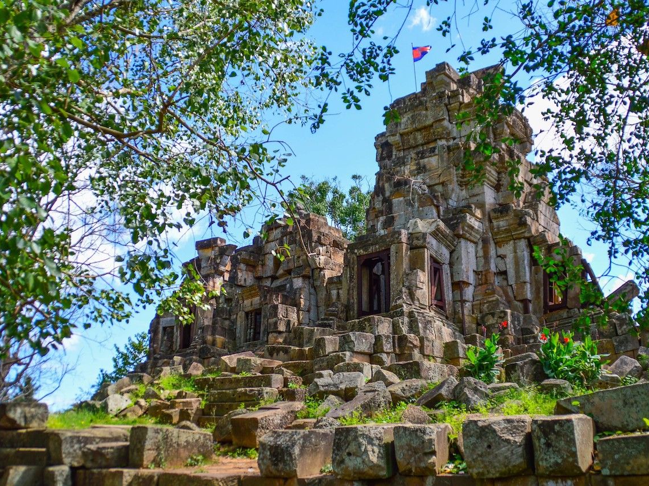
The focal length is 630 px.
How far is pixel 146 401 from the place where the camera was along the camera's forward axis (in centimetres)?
1085

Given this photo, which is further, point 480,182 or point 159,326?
point 159,326

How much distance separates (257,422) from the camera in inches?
305

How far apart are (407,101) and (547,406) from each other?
41.7 ft

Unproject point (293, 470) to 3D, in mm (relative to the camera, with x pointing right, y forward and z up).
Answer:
(-273, 5624, -2017)

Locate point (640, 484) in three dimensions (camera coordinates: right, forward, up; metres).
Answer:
(2.19, 4.36, -1.68)

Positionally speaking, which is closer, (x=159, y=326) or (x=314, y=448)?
(x=314, y=448)

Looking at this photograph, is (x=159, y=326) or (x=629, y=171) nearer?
(x=629, y=171)

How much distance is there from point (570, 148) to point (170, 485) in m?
5.85

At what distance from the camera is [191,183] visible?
7377mm

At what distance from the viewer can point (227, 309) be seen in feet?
66.4

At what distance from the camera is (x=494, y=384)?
8028mm

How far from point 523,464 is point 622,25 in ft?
16.4

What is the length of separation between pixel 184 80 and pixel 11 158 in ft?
12.6

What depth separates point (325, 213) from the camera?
3226cm

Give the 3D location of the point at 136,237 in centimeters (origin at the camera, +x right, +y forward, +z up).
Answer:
(-198, 675, 5)

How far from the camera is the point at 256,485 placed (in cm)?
584

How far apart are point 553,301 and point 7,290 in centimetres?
1198

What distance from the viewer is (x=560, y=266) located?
23.6 feet

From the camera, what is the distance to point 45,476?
6.67 m

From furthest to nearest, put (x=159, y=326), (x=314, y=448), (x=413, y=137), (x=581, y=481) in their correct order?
(x=159, y=326) → (x=413, y=137) → (x=314, y=448) → (x=581, y=481)

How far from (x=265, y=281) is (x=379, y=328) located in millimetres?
9631

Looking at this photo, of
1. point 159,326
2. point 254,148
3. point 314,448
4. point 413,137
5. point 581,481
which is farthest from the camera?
point 159,326
